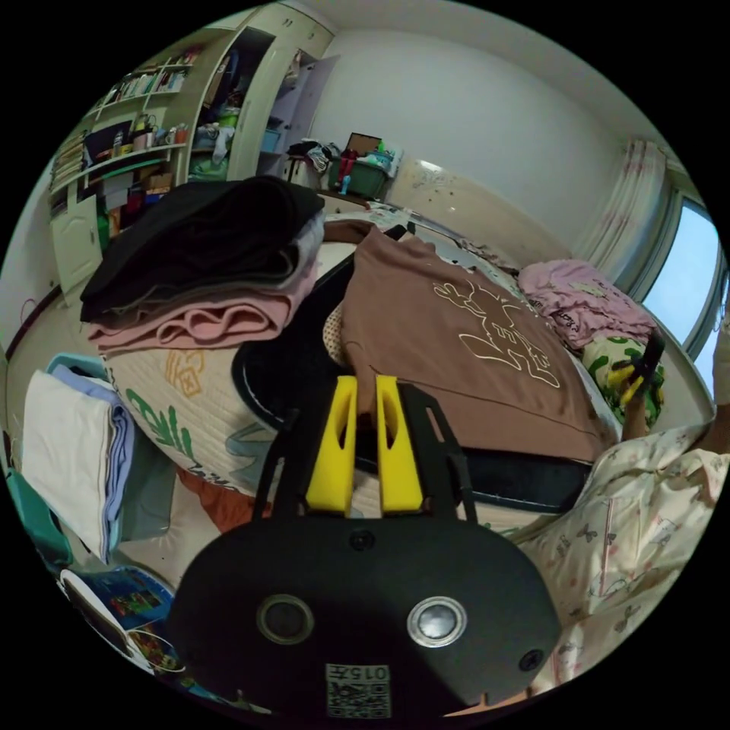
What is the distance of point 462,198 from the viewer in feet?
5.03

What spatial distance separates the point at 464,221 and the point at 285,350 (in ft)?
7.64

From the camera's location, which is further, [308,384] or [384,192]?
[384,192]

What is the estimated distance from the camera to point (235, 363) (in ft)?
0.50

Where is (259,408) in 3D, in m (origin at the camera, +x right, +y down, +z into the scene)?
(-0.077, 0.025, 0.141)

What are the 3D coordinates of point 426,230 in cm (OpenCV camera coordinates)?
(45.5, -108.9, 138.4)

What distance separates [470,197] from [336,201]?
4.213 feet

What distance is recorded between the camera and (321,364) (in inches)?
7.38

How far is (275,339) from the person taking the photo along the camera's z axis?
0.18 meters

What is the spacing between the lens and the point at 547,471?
0.19 meters

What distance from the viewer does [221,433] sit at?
0.536 feet

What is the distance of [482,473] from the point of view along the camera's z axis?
171 mm

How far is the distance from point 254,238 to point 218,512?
1.461ft

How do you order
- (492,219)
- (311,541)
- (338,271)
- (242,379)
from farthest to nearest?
1. (492,219)
2. (338,271)
3. (242,379)
4. (311,541)

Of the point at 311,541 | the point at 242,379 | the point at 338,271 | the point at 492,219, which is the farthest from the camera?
the point at 492,219

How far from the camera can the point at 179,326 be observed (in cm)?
15.1

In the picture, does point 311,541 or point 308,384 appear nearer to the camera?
point 311,541

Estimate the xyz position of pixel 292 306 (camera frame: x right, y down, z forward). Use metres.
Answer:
(-0.066, -0.059, 0.178)

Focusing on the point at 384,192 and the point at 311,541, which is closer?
the point at 311,541

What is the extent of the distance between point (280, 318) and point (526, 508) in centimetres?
30.0

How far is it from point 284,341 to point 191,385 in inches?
3.97

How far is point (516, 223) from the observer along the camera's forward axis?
58.97 inches

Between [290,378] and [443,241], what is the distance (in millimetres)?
1521
